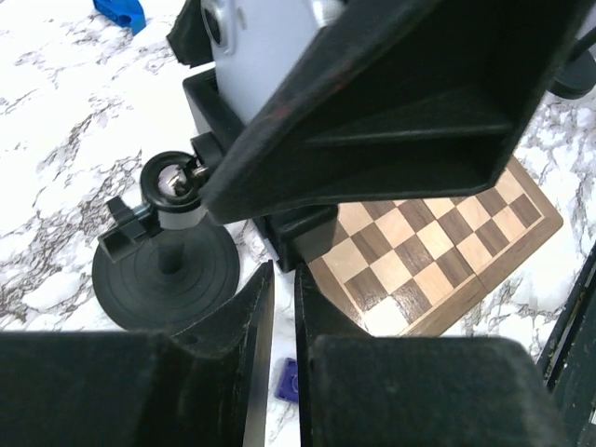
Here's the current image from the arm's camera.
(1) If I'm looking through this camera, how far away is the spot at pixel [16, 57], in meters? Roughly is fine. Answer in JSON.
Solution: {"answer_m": 0.33}
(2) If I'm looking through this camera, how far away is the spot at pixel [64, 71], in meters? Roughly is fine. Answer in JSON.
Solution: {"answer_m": 0.34}
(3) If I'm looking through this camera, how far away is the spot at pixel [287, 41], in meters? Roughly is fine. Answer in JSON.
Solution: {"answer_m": 0.09}
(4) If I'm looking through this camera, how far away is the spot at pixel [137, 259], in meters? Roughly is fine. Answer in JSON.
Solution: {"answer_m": 0.29}
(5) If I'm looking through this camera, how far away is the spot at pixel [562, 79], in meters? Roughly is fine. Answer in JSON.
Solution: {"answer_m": 0.49}
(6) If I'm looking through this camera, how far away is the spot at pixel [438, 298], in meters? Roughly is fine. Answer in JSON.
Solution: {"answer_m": 0.33}
